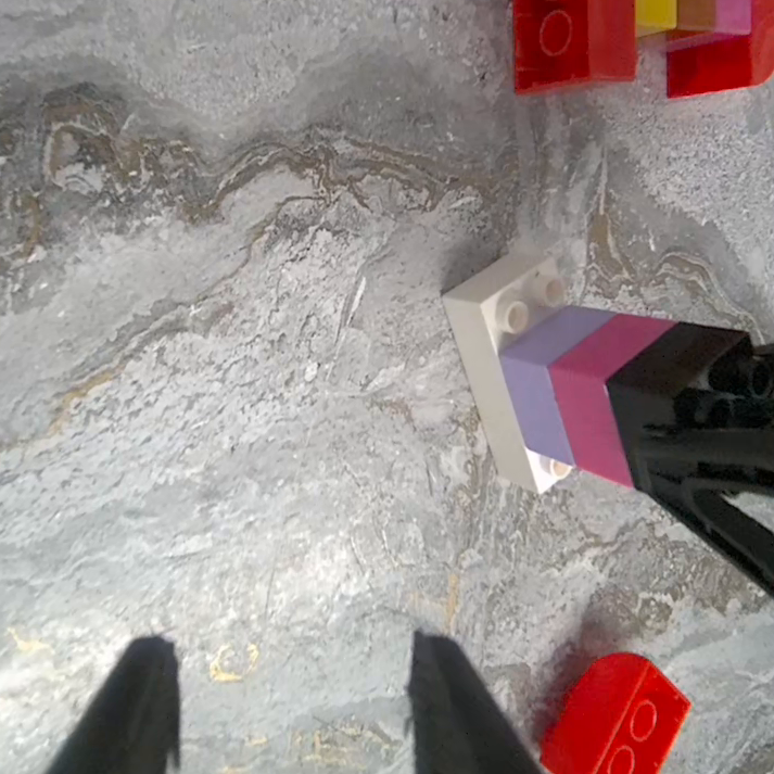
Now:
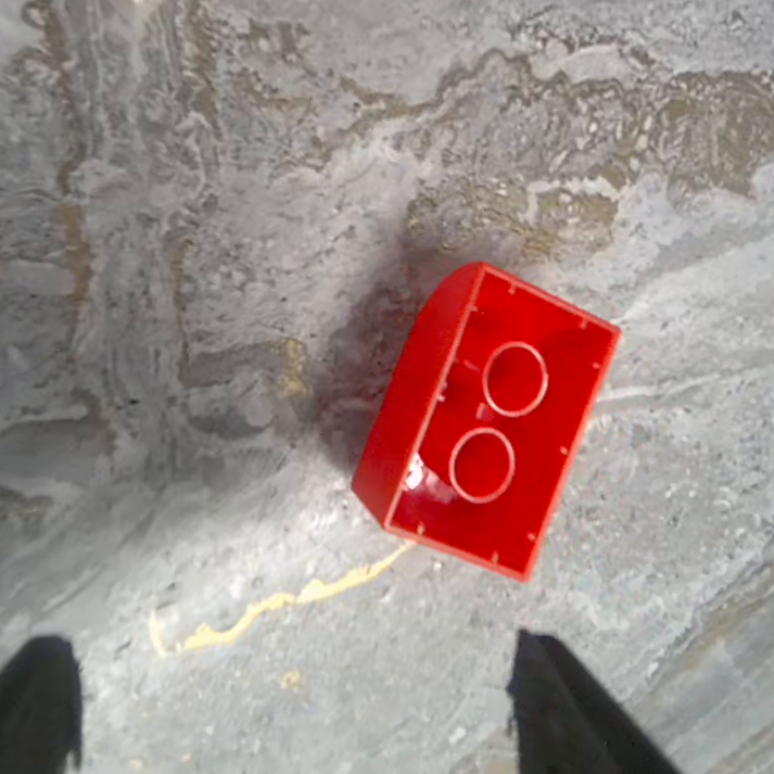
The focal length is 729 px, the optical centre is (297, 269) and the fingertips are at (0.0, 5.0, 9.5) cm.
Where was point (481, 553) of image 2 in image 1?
out of view
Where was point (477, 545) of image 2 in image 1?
out of view
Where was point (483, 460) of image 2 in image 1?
[620, 765]
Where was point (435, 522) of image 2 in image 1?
out of view
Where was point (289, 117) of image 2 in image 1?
[554, 540]
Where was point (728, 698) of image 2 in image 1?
out of view
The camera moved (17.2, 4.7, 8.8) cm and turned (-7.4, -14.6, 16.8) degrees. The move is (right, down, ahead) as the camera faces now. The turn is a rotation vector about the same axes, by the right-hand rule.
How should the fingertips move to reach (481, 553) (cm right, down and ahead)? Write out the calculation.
Match in image 1: out of view, so can't triangulate
Depth ≈ 13.2 cm
Right of the camera ≈ 3.3 cm
Down from the camera ≈ 4.8 cm
From the fingertips = (right, down, depth) - fingertips = (3.3, 4.8, 13.2) - (0.0, 5.0, 9.5) = (3.3, -0.2, 3.7) cm
If I closed now, would that point be between the fingertips? no
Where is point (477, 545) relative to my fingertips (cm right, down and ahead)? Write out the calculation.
Match in image 1: out of view, so can't triangulate
Depth ≈ 13.3 cm
Right of the camera ≈ 3.3 cm
Down from the camera ≈ 4.7 cm
From the fingertips = (right, down, depth) - fingertips = (3.3, 4.7, 13.3) - (0.0, 5.0, 9.5) = (3.3, -0.3, 3.8) cm
If I closed now, would that point be between the fingertips? no
